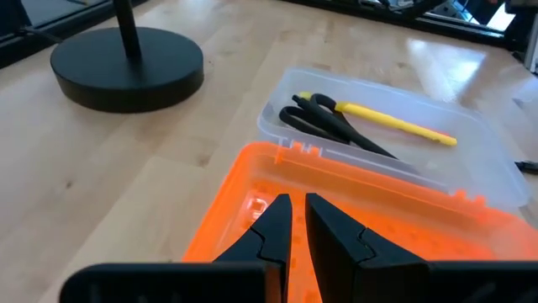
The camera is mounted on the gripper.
lateral/vertical alignment correction for the yellow pencil Answer: Right 7.3 cm, up 0.1 cm
What's the forward offset of the yellow pencil from the fingertips along the tool axis? Answer: Around 19.9 cm
